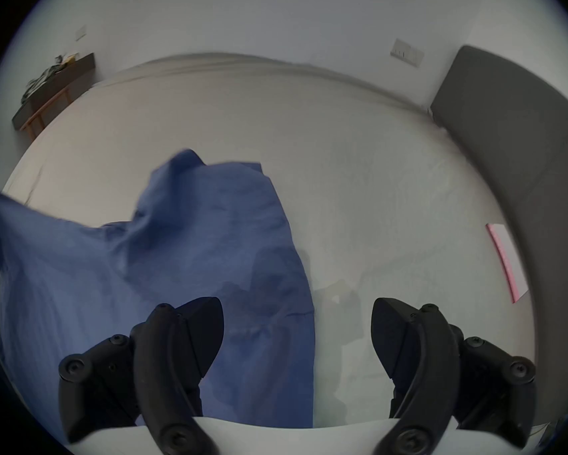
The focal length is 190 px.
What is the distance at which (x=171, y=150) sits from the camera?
0.26 meters

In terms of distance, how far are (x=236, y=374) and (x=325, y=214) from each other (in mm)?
204

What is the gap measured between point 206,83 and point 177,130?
283 millimetres

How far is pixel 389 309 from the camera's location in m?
0.10

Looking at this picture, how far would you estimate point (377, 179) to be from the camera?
0.918 feet

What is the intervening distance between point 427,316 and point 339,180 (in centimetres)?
22.4

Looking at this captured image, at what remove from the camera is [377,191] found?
0.27 m

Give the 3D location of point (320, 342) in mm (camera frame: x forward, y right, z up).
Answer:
(152, 32, -106)

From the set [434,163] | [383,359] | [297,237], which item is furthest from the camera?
[434,163]

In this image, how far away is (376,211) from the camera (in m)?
0.24

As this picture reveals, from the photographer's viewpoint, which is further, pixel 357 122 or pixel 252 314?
pixel 357 122

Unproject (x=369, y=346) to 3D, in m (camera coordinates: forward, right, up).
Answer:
(0.151, 0.082, -0.119)

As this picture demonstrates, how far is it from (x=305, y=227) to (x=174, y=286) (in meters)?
0.17

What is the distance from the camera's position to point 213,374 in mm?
146

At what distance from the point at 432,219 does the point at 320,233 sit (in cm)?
21.1

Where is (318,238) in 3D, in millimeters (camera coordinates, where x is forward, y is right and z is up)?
(210, 38, -12)

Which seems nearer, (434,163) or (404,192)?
(404,192)

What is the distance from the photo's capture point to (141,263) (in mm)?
187

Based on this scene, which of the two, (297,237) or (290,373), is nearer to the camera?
(290,373)

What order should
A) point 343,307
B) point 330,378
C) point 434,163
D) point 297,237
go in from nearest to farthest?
point 330,378
point 343,307
point 297,237
point 434,163

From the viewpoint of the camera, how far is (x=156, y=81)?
0.44 metres

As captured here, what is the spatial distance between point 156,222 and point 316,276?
192 mm

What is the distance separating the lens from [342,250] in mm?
205
